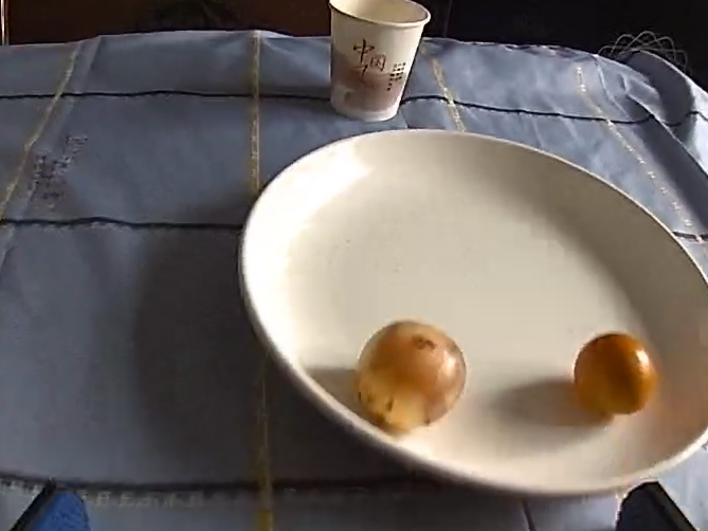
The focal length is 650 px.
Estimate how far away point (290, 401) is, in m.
0.283
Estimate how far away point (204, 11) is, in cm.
114.6
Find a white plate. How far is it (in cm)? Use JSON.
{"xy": [493, 241], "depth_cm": 37.9}
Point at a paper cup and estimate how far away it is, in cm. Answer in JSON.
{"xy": [375, 31], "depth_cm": 41.5}
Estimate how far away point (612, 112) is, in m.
0.558
